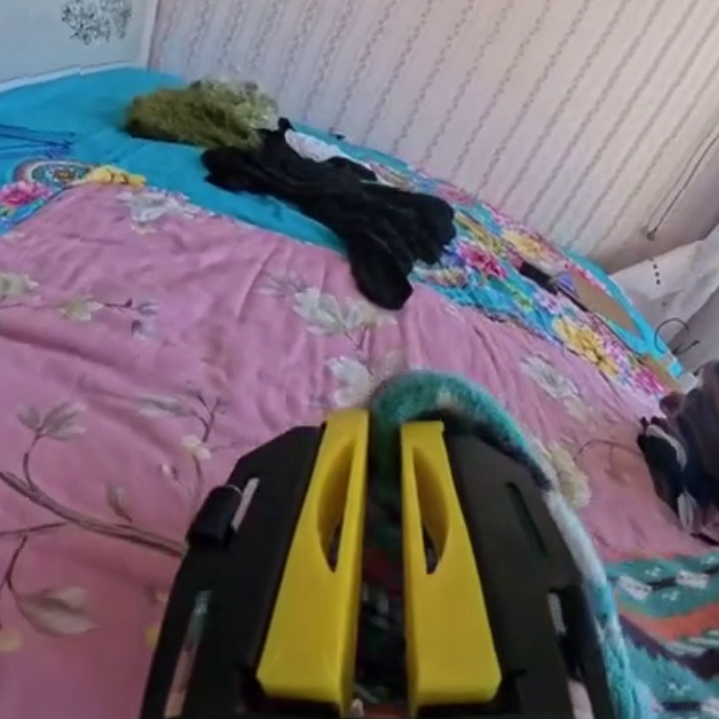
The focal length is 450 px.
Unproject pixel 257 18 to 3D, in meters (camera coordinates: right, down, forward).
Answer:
(-0.366, -1.182, 1.313)

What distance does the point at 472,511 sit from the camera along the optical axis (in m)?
0.085

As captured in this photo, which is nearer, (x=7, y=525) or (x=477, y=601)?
(x=477, y=601)

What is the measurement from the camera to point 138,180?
0.679 meters

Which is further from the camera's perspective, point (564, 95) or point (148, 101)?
point (564, 95)

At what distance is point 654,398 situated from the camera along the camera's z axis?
35.60 inches

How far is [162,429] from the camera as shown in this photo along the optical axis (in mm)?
333

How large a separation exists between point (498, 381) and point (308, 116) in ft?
4.403

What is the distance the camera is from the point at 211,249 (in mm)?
570

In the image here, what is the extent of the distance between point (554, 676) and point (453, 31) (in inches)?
69.21

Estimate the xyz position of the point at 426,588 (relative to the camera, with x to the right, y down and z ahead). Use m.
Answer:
(0.011, 0.039, 0.071)

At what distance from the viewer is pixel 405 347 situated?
23.09 inches

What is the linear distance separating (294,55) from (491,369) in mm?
1391

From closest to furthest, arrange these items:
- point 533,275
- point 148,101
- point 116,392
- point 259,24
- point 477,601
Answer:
point 477,601, point 116,392, point 148,101, point 533,275, point 259,24

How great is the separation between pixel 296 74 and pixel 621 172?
1.290 metres

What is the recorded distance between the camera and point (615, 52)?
129.1 centimetres

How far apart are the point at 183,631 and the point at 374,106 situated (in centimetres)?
172.1

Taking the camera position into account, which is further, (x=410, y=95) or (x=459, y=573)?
(x=410, y=95)

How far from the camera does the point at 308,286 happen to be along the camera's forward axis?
1.955 feet

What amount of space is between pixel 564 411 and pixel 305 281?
1.379ft

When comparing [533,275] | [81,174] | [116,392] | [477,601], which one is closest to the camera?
[477,601]

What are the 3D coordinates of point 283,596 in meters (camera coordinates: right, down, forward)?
(-0.013, 0.040, 0.069)

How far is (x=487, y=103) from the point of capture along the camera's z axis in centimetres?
146.6
